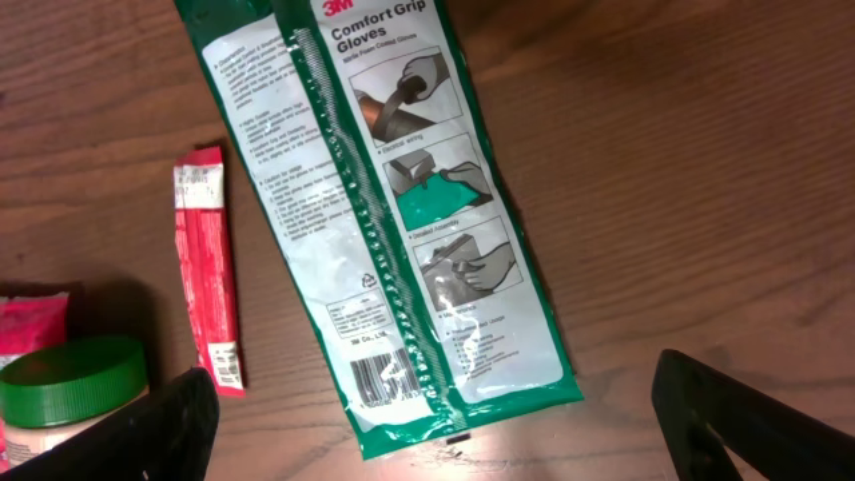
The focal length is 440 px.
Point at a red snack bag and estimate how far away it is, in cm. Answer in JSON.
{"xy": [201, 173], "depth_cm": 24.5}
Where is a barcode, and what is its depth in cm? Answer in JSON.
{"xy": [384, 374], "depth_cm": 25.4}
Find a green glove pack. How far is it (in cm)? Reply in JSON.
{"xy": [337, 75], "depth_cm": 22.5}
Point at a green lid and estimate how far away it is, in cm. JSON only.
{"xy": [67, 382], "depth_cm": 22.6}
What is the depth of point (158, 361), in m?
0.28
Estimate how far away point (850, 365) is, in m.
0.24
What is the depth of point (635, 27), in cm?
22.4
